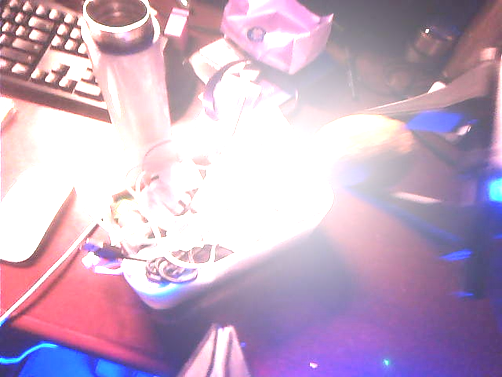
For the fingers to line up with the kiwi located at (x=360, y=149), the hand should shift 0.075 m to the right.
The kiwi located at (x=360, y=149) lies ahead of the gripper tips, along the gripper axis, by 0.154 m.
